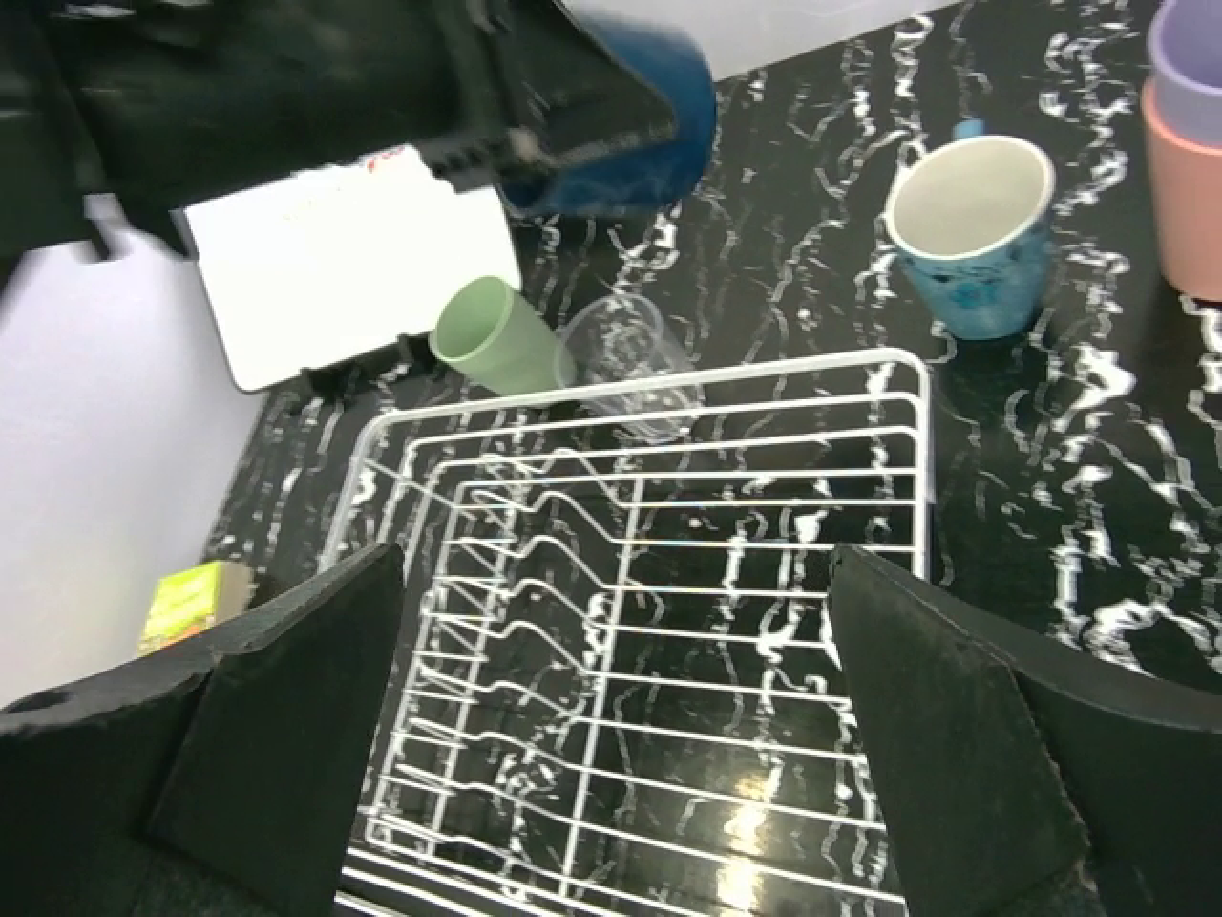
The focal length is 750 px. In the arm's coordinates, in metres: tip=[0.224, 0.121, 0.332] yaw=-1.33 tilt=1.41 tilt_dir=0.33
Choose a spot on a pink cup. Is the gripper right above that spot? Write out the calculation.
Pink cup: at (1186, 170)
Where the gripper would land: (926, 763)
Offset right in the image ≈ 0.180 m
Offset up in the image ≈ 0.222 m
Image right, in the arm's axes = (cos(yaw), sin(yaw)) = (cos(-1.33), sin(-1.33)) = (0.238, -0.971)
Image up, in the arm's axes = (-sin(yaw), cos(yaw)) = (0.971, 0.238)
Move = offset right × image right + offset up × image up = 0.180 × (0.238, -0.971) + 0.222 × (0.971, 0.238) = (0.258, -0.122) m
Goal = tip + move = (0.224, 0.121) + (0.258, -0.122) = (0.482, -0.001) m
Distance to move = √(0.258² + (-0.122)²) = 0.285 m
Lined up (within 0.02 m)? 0.285 ≥ 0.02, so no
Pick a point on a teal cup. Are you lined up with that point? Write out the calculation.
Teal cup: at (969, 228)
Where the gripper would land: (926, 763)
Offset right in the image ≈ 0.093 m
Offset up in the image ≈ 0.279 m
Image right, in the arm's axes = (cos(yaw), sin(yaw)) = (cos(-1.33), sin(-1.33)) = (0.238, -0.971)
Image up, in the arm's axes = (-sin(yaw), cos(yaw)) = (0.971, 0.238)
Move = offset right × image right + offset up × image up = 0.093 × (0.238, -0.971) + 0.279 × (0.971, 0.238) = (0.293, -0.024) m
Goal = tip + move = (0.224, 0.121) + (0.293, -0.024) = (0.517, 0.097) m
Distance to move = √(0.293² + (-0.024)²) = 0.294 m
Lined up (within 0.02 m)? 0.294 ≥ 0.02, so no
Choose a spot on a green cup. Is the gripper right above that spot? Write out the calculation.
Green cup: at (516, 363)
Where the gripper would land: (926, 763)
Offset right in the image ≈ -0.229 m
Offset up in the image ≈ 0.298 m
Image right, in the arm's axes = (cos(yaw), sin(yaw)) = (cos(-1.33), sin(-1.33)) = (0.238, -0.971)
Image up, in the arm's axes = (-sin(yaw), cos(yaw)) = (0.971, 0.238)
Move = offset right × image right + offset up × image up = -0.229 × (0.238, -0.971) + 0.298 × (0.971, 0.238) = (0.235, 0.293) m
Goal = tip + move = (0.224, 0.121) + (0.235, 0.293) = (0.459, 0.414) m
Distance to move = √(0.235² + 0.293²) = 0.376 m
Lined up (within 0.02 m)? 0.376 ≥ 0.02, so no
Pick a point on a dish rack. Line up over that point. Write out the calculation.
Dish rack: at (617, 734)
Where the gripper would land: (926, 763)
Offset right in the image ≈ -0.185 m
Offset up in the image ≈ 0.033 m
Image right, in the arm's axes = (cos(yaw), sin(yaw)) = (cos(-1.33), sin(-1.33)) = (0.238, -0.971)
Image up, in the arm's axes = (-sin(yaw), cos(yaw)) = (0.971, 0.238)
Move = offset right × image right + offset up × image up = -0.185 × (0.238, -0.971) + 0.033 × (0.971, 0.238) = (-0.012, 0.187) m
Goal = tip + move = (0.224, 0.121) + (-0.012, 0.187) = (0.212, 0.308) m
Distance to move = √((-0.012)² + 0.187²) = 0.187 m
Lined up before the move (within 0.02 m)? 0.187 ≥ 0.02, so no
